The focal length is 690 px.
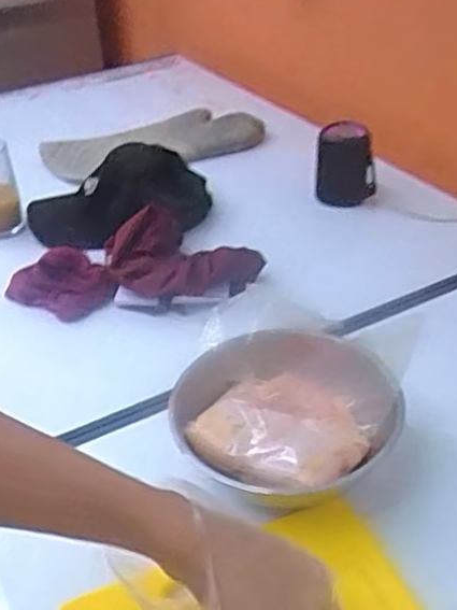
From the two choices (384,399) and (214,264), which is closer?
(384,399)

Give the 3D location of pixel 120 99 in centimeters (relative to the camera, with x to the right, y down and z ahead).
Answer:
(-23.8, -45.3, 152.2)

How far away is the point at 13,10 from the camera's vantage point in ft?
7.203

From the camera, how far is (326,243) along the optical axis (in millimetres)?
1047

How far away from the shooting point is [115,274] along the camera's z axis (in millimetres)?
861

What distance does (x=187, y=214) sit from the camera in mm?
1047

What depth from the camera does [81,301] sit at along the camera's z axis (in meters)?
0.840

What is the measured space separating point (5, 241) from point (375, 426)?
653 millimetres

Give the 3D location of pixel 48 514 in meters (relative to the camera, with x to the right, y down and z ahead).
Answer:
(-0.104, 0.122, 0.397)

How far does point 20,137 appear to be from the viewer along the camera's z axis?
1479 millimetres

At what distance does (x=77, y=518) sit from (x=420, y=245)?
0.737 m

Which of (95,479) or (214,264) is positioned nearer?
(95,479)

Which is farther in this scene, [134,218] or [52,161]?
[52,161]

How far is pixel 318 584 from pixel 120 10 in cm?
192.8

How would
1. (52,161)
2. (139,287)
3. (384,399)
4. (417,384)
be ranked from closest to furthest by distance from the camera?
1. (384,399)
2. (417,384)
3. (139,287)
4. (52,161)

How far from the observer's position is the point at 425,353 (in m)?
0.752

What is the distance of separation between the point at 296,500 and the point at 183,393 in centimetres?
15.3

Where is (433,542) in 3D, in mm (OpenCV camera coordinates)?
(175, 202, 593)

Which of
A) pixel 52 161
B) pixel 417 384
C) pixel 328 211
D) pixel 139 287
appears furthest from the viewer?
pixel 52 161

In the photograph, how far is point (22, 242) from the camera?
1018 millimetres

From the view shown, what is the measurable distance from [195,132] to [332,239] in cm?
39.2

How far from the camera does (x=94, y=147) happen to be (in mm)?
1237

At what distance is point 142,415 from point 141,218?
0.299 meters
